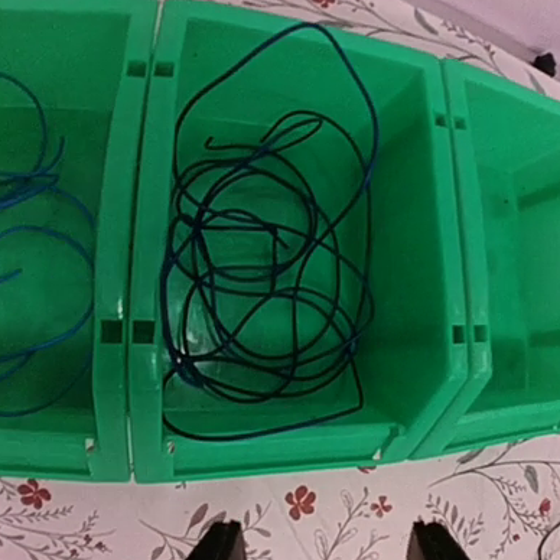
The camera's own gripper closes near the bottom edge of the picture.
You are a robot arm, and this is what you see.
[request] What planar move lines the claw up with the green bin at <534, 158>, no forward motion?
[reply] Right 129 mm, up 44 mm
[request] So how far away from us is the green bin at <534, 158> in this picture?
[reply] About 281 mm
